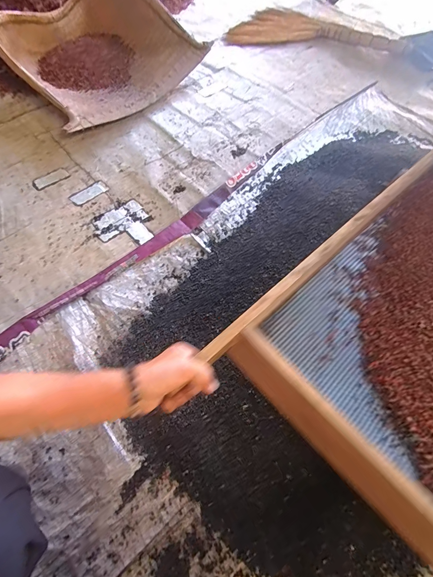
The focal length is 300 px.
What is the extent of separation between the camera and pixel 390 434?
47.6cm

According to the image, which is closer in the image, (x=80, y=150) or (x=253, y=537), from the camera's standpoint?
(x=253, y=537)

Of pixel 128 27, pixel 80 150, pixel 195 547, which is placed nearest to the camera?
pixel 195 547

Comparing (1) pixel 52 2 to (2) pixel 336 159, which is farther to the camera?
(1) pixel 52 2

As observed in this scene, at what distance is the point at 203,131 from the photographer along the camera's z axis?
1.043 meters

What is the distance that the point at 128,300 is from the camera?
0.725m

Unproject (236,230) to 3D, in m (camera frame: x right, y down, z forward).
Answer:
(0.052, -0.161, 0.841)

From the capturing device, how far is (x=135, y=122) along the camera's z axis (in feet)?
3.398

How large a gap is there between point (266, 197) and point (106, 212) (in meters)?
0.471

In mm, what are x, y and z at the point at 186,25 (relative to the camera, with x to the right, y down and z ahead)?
(-135, -1149, 1308)

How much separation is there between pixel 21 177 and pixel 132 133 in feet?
1.258

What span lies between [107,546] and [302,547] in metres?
0.325

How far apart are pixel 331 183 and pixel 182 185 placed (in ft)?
1.440

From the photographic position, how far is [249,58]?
1255mm

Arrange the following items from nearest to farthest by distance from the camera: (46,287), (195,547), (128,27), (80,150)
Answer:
1. (195,547)
2. (46,287)
3. (80,150)
4. (128,27)

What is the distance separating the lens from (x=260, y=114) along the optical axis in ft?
3.621

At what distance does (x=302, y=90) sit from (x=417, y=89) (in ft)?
1.394

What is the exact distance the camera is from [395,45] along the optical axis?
4.118 feet

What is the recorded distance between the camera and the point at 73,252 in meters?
0.778

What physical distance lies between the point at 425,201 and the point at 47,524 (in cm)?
98.7

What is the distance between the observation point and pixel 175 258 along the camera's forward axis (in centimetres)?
79.3

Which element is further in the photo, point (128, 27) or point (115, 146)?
point (128, 27)

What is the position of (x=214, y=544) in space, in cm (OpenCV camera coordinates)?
(-0.5, 42.6, 50.8)
